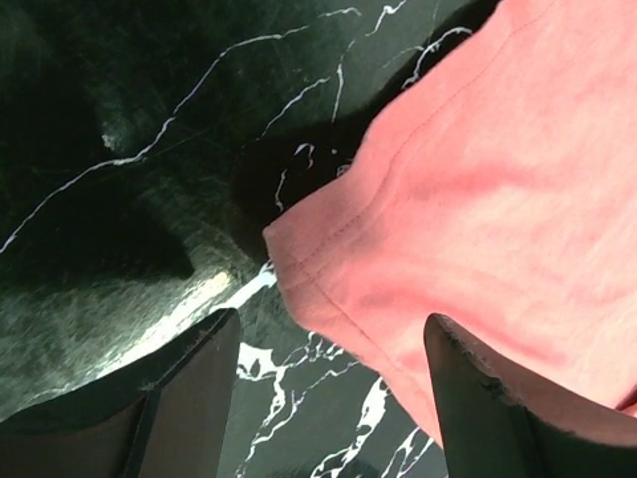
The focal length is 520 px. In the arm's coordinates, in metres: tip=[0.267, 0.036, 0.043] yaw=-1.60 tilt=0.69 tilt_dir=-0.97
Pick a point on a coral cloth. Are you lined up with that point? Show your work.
Coral cloth: pixel (556, 195)
Where the gripper would land if lowered vertically: (308, 302)
Error right in the image ~ 0.144 m
Error up in the image ~ 0.002 m
Image right, in the arm's axes = (cos(yaw), sin(yaw)) = (cos(-1.60), sin(-1.60)) = (-0.029, -1.000)
Image up, in the arm's axes = (-sin(yaw), cos(yaw)) = (1.000, -0.029)
Move = error right * image right + error up * image up = 0.144 * (-0.029, -1.000) + 0.002 * (1.000, -0.029) = (-0.002, -0.144) m
Target = tip + move = (0.267, 0.036) + (-0.002, -0.144) = (0.265, -0.108) m
Distance to move = sqrt((-0.002)**2 + (-0.144)**2) = 0.144 m
Lined up (within 0.02 m)? 0.144 >= 0.02, so no
